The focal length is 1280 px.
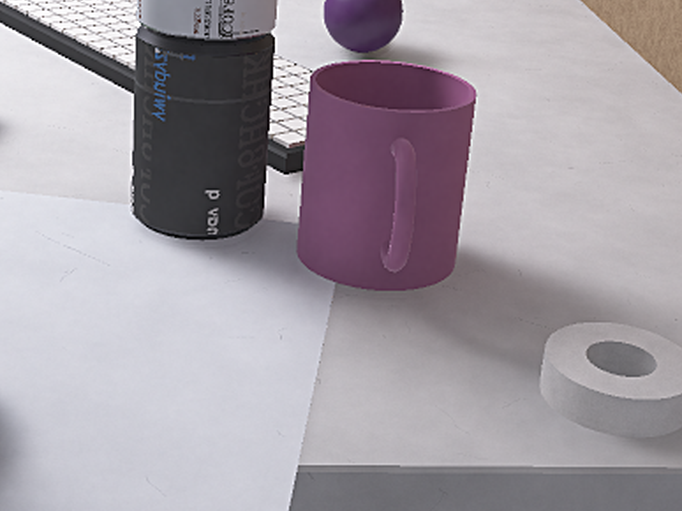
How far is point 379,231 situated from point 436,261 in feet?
0.128

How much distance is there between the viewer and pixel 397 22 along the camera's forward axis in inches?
40.80

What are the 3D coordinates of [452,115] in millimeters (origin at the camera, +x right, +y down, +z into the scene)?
(55, -70, 631)

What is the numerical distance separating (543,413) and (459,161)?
14.7cm

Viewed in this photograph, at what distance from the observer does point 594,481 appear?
0.532 metres

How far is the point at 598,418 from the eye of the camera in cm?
55.3

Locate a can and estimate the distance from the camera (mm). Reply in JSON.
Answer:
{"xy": [200, 136], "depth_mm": 668}

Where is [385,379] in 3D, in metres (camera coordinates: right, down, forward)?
(0.020, 0.056, 0.581)

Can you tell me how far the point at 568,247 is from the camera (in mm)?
731

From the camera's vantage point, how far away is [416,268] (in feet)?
2.165

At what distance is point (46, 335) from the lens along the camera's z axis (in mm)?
592

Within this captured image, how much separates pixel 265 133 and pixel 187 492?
25.5cm

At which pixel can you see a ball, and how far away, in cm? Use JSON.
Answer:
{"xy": [363, 13], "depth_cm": 101.8}

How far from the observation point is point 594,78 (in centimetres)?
105.1

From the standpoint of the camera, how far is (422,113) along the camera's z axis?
621 millimetres
